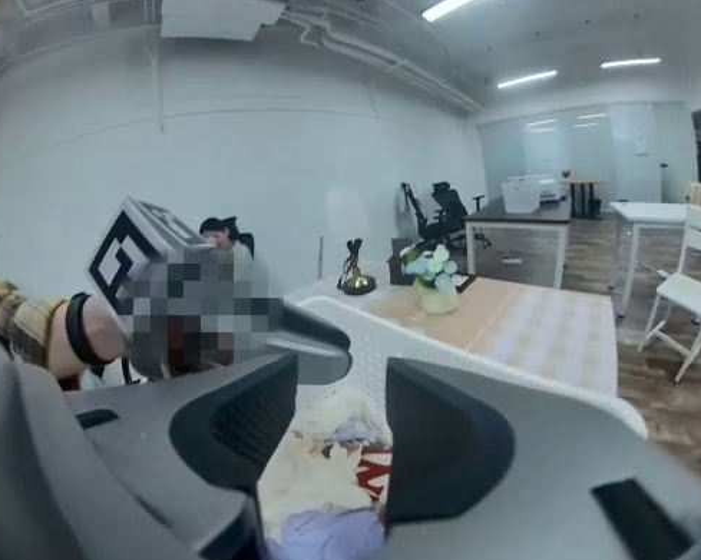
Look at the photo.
Q: How much deeper does the point at (265, 122) sit in the image than the point at (187, 103), in meters? Use a full sentence.
A: How much farther the point at (265, 122) is than the point at (187, 103) from the camera: 0.46m.
Q: How much deeper does the point at (502, 143) sit in the image than the point at (468, 219), in meters? Use a full sentence.
A: How much farther the point at (502, 143) is than the point at (468, 219) from the camera: 2.37m.
Q: Let me check the distance from the point at (187, 103) to the point at (473, 105). (in meters) Use a full sentence.
A: The point at (187, 103) and the point at (473, 105) sit about 5.36m from each other.
Q: What's the depth to the point at (473, 105), in meters? Use a full sentence.
A: The distance from the camera to the point at (473, 105) is 3.49m.
Q: Compute the depth of the point at (436, 141) in camera coordinates. (in meters) Use a full sentence.
A: The point at (436, 141) appears at a camera distance of 3.39m.
Q: What's the distance between the point at (422, 145) and the point at (436, 141), in meters? Tell me briefly.
A: Straight-line distance, the point at (422, 145) to the point at (436, 141): 0.58m.
